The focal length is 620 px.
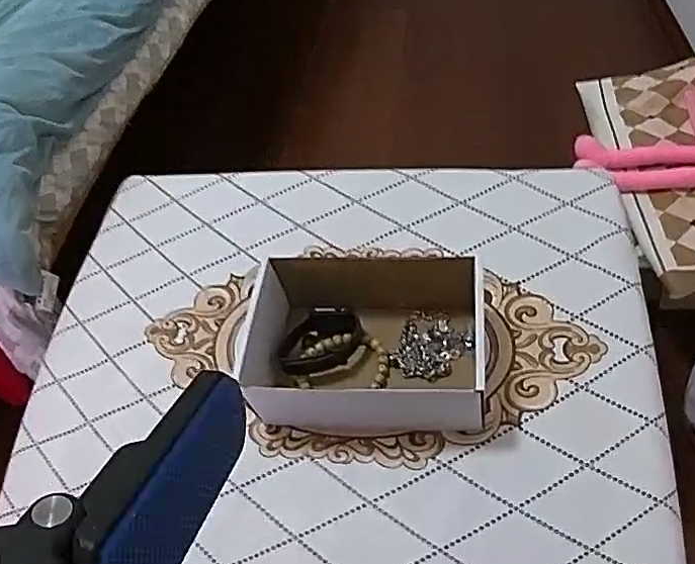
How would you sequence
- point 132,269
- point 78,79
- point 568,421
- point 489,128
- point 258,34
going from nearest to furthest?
1. point 568,421
2. point 132,269
3. point 78,79
4. point 489,128
5. point 258,34

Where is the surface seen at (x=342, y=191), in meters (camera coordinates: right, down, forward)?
(-0.006, -0.094, 0.649)

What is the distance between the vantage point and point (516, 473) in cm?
43.9

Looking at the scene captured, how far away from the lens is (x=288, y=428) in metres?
0.499

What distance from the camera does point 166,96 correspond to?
5.301 ft

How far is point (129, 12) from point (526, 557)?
910 mm

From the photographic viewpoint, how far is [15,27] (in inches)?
29.87

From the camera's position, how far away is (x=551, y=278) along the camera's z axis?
535 mm

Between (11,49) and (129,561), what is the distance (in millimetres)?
840

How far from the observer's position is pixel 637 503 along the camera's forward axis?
0.401 m

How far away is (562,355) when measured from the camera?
488 millimetres

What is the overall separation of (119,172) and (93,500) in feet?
4.869

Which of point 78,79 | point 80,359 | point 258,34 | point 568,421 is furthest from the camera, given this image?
point 258,34

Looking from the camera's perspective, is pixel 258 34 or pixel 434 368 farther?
pixel 258 34

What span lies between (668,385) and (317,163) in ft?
2.797

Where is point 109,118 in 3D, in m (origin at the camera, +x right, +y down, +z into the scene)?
(-0.366, -0.226, 0.866)

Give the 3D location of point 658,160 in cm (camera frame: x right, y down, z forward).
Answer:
(48.1, -18.6, 87.2)

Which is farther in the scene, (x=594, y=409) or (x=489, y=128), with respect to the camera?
(x=489, y=128)

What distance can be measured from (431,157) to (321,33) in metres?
0.642

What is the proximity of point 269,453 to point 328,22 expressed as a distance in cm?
153.1

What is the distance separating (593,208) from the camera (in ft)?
1.887

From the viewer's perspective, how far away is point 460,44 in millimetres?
1561

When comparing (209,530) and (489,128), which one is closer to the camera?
(209,530)
